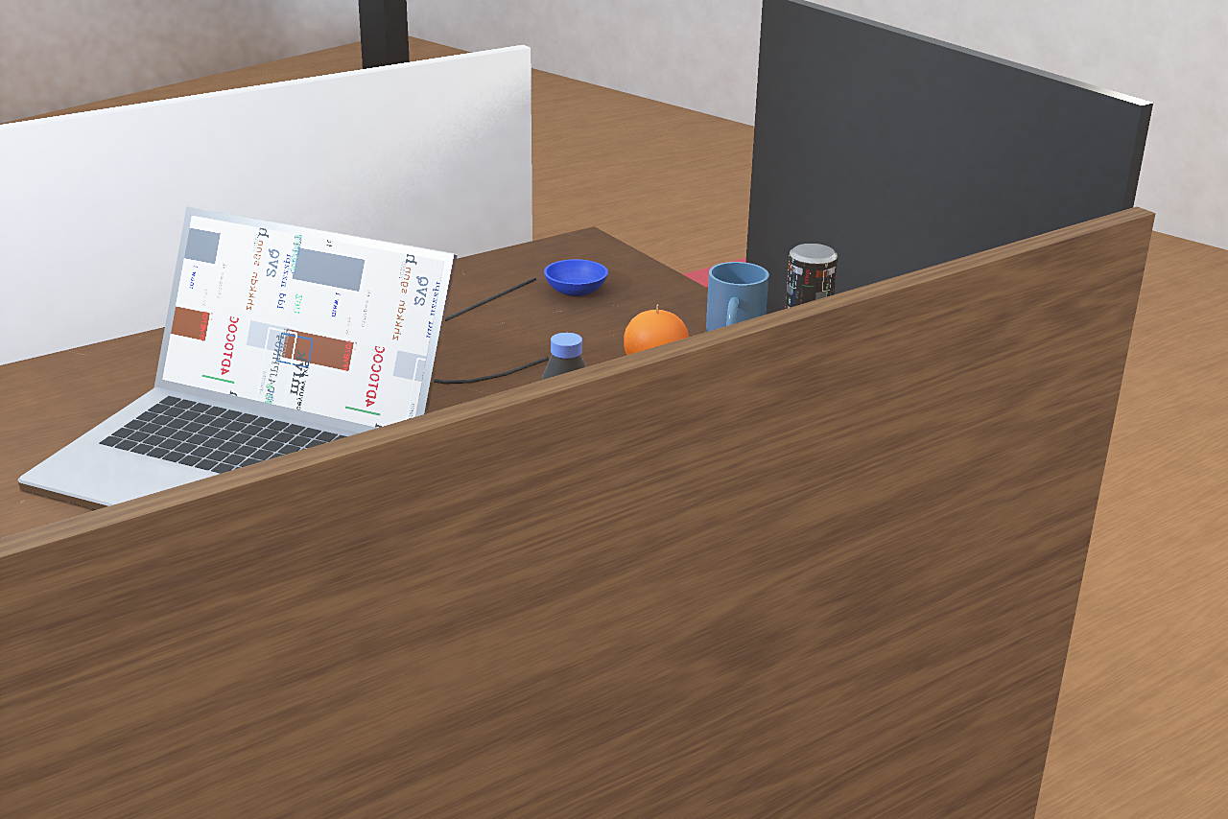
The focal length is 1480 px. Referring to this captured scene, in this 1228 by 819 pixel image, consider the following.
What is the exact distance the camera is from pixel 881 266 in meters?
2.019

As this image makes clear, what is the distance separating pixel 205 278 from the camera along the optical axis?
1.559 meters

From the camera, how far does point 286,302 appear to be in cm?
152.6

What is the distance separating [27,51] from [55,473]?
11.327ft

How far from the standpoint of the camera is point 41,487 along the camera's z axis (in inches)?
54.91

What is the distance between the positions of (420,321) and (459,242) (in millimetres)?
695

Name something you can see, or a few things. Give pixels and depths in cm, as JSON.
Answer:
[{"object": "laptop", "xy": [266, 357], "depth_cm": 153.3}]

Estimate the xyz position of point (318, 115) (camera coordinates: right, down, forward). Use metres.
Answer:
(-0.389, -0.387, 1.943)

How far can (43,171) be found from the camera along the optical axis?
1766 millimetres

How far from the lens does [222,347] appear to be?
155.0cm

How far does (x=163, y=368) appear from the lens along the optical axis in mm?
1574

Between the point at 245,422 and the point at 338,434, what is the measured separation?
101 millimetres

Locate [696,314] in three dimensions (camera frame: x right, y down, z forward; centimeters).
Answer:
(10.0, -11.6, 179.7)

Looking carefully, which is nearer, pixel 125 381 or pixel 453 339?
pixel 125 381

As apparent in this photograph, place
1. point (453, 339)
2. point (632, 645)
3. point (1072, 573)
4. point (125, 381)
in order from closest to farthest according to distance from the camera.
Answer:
point (632, 645) < point (1072, 573) < point (125, 381) < point (453, 339)

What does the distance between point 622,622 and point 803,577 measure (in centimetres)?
18.6

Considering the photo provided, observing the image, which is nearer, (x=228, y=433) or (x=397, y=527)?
(x=397, y=527)

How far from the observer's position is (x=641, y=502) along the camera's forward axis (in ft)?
3.516
